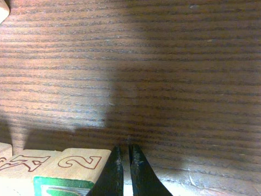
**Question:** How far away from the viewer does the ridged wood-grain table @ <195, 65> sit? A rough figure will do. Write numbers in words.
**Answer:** nine centimetres

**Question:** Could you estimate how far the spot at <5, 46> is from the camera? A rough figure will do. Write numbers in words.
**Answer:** ten centimetres

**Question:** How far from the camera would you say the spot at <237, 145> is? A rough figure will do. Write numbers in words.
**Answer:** nine centimetres

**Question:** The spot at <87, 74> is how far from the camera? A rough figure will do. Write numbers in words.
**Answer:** ten centimetres

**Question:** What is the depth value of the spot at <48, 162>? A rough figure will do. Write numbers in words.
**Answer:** nine centimetres

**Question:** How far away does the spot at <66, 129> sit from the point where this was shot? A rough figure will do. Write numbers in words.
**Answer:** ten centimetres

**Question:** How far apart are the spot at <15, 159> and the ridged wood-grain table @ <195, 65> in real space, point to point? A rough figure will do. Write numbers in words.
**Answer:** eleven centimetres

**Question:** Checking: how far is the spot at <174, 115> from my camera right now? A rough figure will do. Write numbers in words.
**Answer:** nine centimetres

